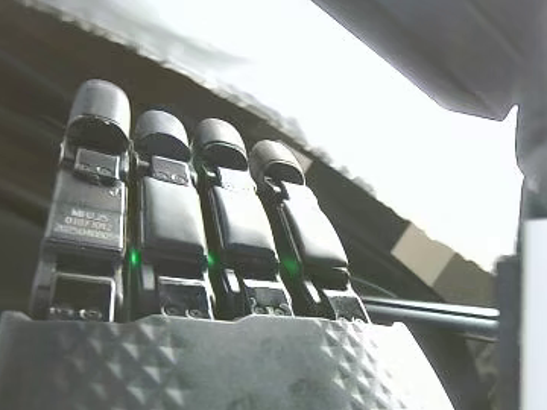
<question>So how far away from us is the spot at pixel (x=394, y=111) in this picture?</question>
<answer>16.5 inches.</answer>
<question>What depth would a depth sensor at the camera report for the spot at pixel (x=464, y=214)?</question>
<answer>18.0 inches.</answer>
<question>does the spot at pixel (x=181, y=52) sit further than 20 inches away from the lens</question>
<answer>Nope.</answer>
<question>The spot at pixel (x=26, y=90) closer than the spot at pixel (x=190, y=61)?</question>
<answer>Nope.</answer>
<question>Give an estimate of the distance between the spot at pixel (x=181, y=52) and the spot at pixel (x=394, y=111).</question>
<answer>6.5 inches.</answer>
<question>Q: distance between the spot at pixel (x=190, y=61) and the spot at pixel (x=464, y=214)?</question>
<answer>10.3 inches.</answer>
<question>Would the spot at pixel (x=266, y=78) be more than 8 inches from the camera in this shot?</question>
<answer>Yep.</answer>
